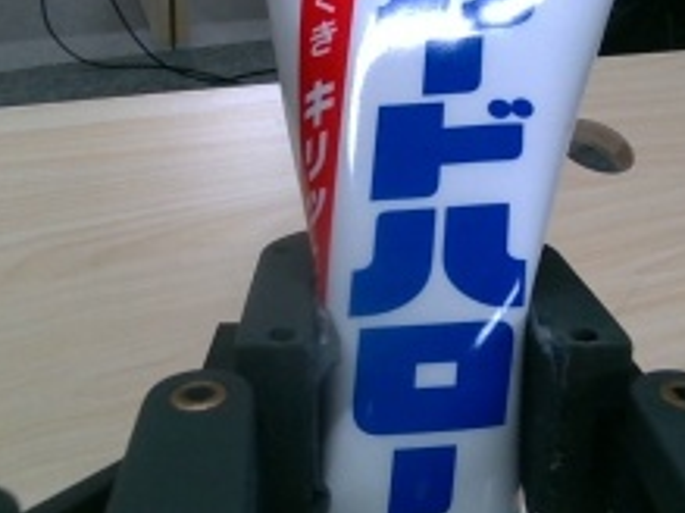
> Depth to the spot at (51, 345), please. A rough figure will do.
The range from the camera to the spot at (51, 345) is 26 centimeters.
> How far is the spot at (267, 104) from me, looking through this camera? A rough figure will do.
In camera coordinates, the spot at (267, 104) has a depth of 38 centimeters.
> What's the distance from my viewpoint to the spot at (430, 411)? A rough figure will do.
Looking through the camera, the spot at (430, 411) is about 8 centimeters away.
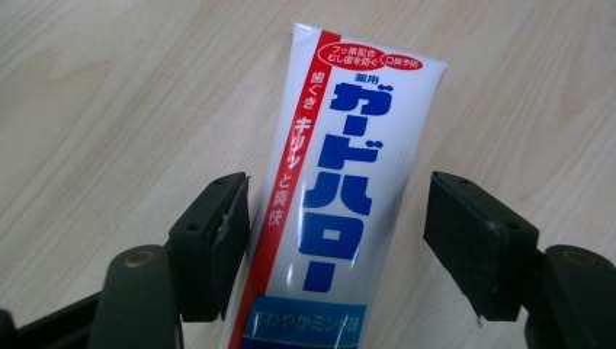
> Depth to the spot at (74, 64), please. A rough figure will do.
The range from the camera to the spot at (74, 64) is 13 centimeters.
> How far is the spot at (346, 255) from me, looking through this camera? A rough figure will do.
In camera coordinates, the spot at (346, 255) has a depth of 9 centimeters.
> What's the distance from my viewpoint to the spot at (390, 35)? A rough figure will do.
Looking through the camera, the spot at (390, 35) is about 14 centimeters away.
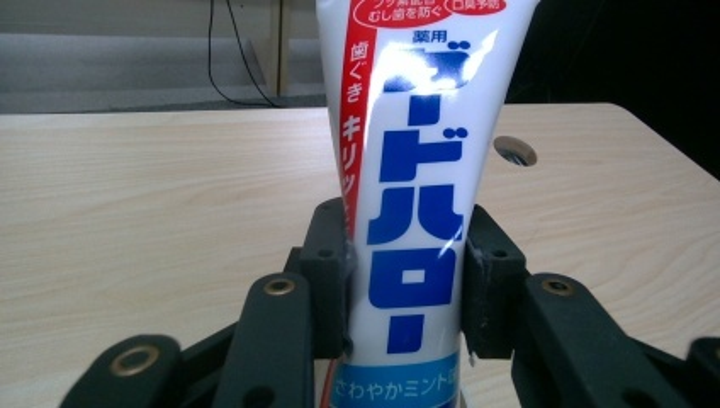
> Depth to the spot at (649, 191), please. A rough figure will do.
The range from the camera to the spot at (649, 191) is 39 centimeters.
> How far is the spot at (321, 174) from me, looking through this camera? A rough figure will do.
In camera coordinates, the spot at (321, 174) has a depth of 31 centimeters.
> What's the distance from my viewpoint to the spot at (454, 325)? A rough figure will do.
Looking through the camera, the spot at (454, 325) is about 8 centimeters away.
